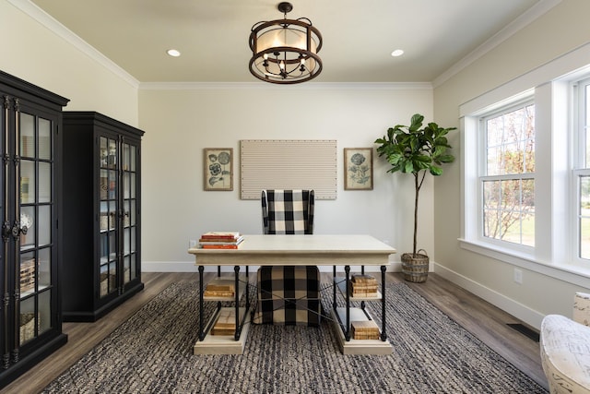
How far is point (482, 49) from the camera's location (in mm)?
2945

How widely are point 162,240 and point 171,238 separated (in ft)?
0.40

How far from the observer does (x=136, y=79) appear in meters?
3.84

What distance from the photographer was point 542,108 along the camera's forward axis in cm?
230

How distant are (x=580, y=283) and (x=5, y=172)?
390 centimetres

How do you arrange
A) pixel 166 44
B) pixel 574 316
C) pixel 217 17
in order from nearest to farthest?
pixel 574 316 < pixel 217 17 < pixel 166 44

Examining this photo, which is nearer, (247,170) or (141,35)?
(141,35)

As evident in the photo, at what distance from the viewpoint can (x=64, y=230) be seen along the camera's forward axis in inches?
99.9

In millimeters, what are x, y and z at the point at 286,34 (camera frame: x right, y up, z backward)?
(-60, 1112, -1926)

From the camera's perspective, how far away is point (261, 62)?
2.12m

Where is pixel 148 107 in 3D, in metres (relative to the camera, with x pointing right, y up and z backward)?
(-2.06, 1.26, -3.96)

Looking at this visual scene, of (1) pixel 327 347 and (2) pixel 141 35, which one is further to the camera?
(2) pixel 141 35

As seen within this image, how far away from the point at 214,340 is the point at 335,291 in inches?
45.1

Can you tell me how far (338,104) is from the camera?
13.0 ft

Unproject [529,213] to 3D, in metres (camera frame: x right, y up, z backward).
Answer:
(2.17, -0.15, -2.60)

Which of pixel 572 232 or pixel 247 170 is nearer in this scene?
pixel 572 232

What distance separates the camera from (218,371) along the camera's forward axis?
179 centimetres

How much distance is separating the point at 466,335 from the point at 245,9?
3.19 meters

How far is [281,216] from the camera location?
2807mm

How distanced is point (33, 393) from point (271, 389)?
1.35m

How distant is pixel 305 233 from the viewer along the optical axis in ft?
9.27

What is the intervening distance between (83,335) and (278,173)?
105 inches

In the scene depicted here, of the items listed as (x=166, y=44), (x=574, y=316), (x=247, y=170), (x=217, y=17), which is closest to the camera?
(x=574, y=316)
